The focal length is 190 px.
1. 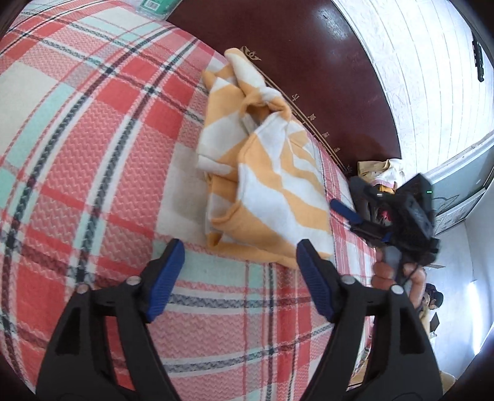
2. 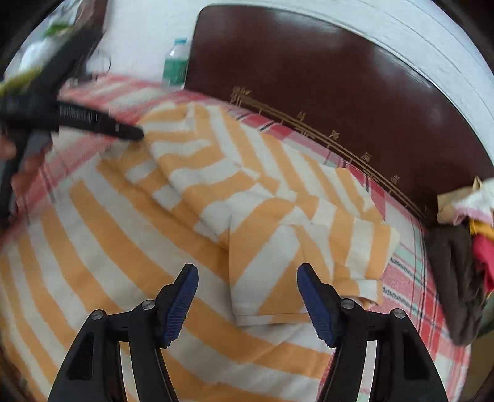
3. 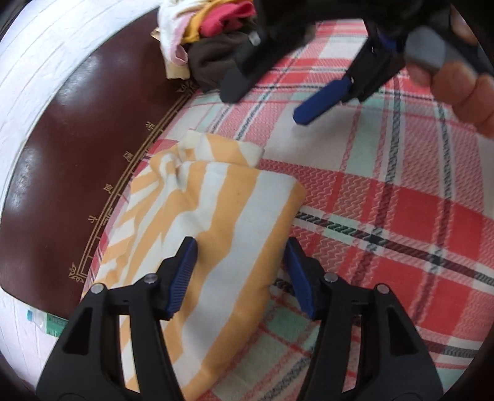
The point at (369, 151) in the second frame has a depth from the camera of 31 cm.
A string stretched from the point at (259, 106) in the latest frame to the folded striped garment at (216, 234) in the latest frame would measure 16 cm.
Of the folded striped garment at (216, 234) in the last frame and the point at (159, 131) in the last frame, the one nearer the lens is the folded striped garment at (216, 234) in the last frame.
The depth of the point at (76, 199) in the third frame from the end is 10 cm.
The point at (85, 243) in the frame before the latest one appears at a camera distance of 12 cm.
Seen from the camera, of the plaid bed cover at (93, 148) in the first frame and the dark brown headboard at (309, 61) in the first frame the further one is the dark brown headboard.
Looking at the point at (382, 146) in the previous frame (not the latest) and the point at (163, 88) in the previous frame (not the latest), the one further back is the point at (163, 88) in the previous frame (not the latest).
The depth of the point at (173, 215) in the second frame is 16 cm.
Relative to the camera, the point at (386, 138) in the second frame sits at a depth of 28 cm.
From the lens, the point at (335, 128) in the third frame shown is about 13 cm away.
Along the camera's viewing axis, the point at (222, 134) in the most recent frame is 22 cm out.
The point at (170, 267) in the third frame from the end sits 10 cm from the camera.
